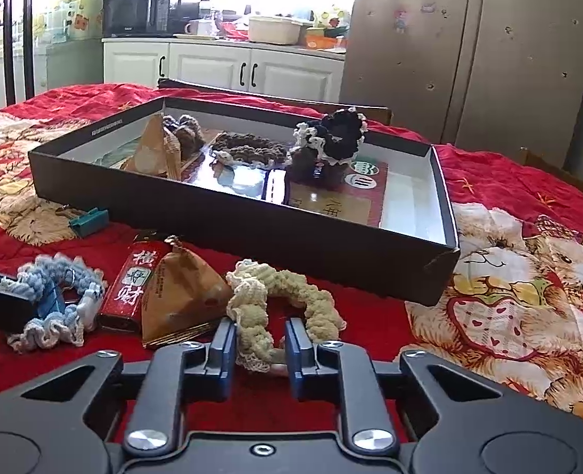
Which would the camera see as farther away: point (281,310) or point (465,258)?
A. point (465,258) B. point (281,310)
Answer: A
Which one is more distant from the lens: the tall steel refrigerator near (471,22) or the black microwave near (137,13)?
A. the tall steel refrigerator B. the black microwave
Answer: B
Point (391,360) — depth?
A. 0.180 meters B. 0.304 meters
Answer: A
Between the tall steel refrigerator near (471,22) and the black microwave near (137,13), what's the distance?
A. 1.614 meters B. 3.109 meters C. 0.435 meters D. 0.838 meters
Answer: A
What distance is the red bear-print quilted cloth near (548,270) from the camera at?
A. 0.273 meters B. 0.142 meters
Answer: A
